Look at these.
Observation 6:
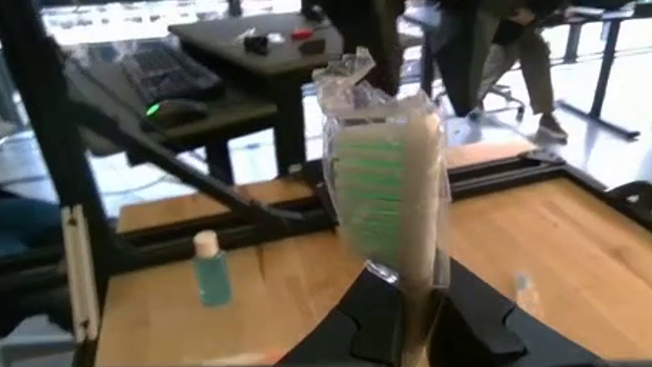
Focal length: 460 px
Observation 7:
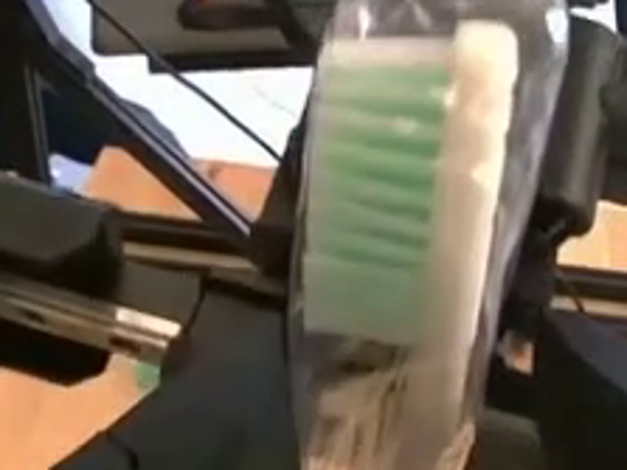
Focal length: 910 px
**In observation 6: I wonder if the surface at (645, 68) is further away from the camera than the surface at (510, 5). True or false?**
true

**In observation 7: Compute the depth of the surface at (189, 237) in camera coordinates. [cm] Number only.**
79.9

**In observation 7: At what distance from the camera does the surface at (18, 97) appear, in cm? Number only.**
66.3

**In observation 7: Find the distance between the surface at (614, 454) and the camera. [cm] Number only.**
8.3

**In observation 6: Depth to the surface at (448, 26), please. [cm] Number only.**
25.2

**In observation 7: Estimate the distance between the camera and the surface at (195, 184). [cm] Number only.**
70.4

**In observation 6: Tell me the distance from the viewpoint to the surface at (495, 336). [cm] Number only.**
6.2

